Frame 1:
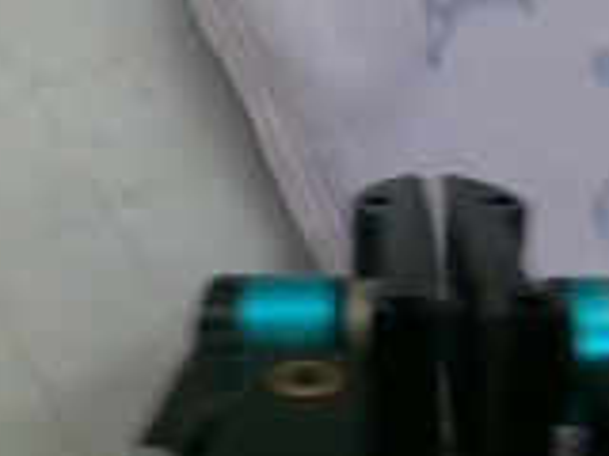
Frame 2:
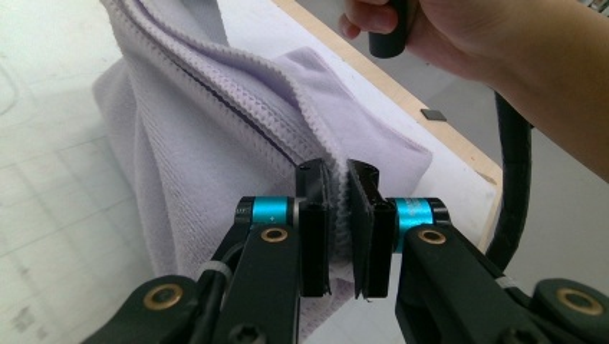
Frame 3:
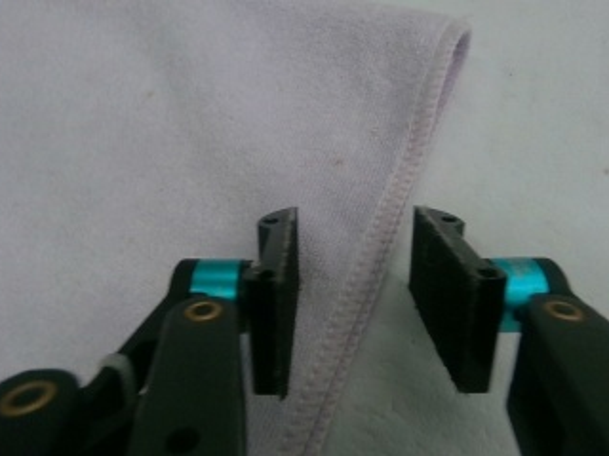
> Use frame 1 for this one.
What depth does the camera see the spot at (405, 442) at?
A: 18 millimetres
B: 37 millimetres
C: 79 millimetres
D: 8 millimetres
C
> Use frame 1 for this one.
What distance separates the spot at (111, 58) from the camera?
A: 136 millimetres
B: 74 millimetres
A
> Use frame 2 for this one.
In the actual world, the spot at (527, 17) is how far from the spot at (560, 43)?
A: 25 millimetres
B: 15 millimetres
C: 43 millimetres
A
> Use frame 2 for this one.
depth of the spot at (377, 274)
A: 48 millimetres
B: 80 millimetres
B
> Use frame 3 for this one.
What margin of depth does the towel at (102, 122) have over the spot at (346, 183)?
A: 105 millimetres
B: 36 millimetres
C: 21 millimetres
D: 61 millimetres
C
